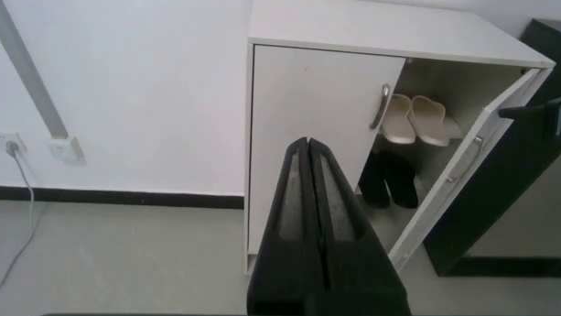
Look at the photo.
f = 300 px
Question: Work out whether the spot at pixel (110,294) or the cabinet at pixel (393,29) is the more distant one.
Answer: The spot at pixel (110,294)

Question: Is the spot at pixel (231,200) nearer to the point the photo was taken from than the spot at pixel (329,114)?
Answer: No

Question: What is the distance between the cabinet at pixel (393,29) and the spot at pixel (231,200), measured point to point? Measure in mm. No need to be exact.
Answer: Around 565 mm

Question: How far is the spot at pixel (110,294) away from the spot at pixel (85,144)? Measure in mm. No need to be exact.
Answer: Around 329 mm

Question: Depth to the spot at pixel (85,144), please. Measure in mm. No need to be exact.
Answer: Around 659 mm

Question: How far off is the spot at pixel (22,29) from whoever took this picture? Measure in mm. No need to be exact.
Answer: Around 501 mm

